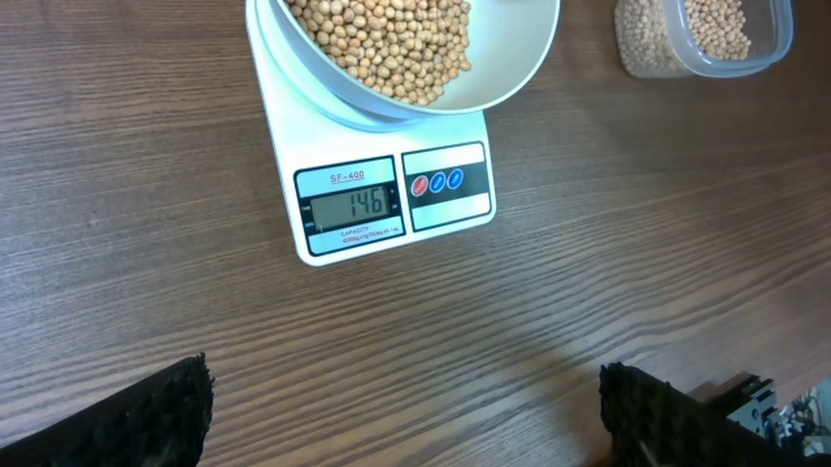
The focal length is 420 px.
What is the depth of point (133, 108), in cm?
24.1
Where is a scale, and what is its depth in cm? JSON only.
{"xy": [387, 177], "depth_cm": 28.2}
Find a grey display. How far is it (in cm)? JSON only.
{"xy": [353, 206], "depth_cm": 27.5}
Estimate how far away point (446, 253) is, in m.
0.32
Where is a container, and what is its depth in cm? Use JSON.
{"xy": [662, 53], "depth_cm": 36.0}
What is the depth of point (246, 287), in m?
0.27
